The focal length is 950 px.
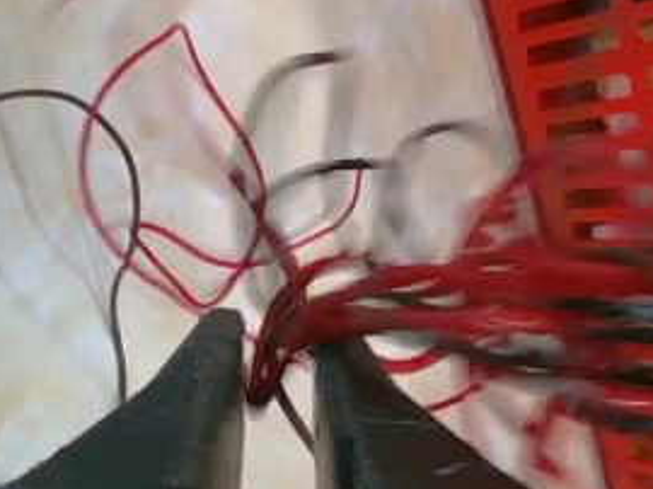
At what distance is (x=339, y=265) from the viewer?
0.32 m

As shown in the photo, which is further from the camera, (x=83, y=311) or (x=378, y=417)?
(x=83, y=311)

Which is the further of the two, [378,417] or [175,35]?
[175,35]

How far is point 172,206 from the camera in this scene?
11.08 inches

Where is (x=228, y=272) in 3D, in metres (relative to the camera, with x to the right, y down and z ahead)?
(-0.031, 0.009, 0.296)

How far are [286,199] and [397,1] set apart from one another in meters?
0.10

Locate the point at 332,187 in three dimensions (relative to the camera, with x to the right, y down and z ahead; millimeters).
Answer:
(2, -20, 330)

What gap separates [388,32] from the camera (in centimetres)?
35.4

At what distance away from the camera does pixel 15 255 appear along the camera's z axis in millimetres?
244

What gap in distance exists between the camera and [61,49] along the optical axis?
0.838ft

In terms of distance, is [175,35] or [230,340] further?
[175,35]

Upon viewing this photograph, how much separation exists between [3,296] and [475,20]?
235 millimetres

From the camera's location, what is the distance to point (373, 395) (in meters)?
0.10

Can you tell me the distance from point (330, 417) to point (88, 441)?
0.03m

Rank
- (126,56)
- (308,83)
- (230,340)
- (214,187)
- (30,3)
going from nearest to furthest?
(230,340)
(30,3)
(126,56)
(214,187)
(308,83)

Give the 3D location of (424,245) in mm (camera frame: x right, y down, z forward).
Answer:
(37, 0, 365)

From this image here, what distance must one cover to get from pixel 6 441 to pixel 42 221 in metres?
0.06

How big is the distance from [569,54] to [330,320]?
26.7 cm

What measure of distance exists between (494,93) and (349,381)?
30.9 centimetres

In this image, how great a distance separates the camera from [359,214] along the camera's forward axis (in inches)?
13.36

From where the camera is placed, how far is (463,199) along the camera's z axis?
38.4cm

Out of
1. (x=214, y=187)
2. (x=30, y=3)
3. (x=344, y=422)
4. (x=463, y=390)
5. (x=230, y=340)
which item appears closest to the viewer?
(x=344, y=422)

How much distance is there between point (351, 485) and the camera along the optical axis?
0.276 ft
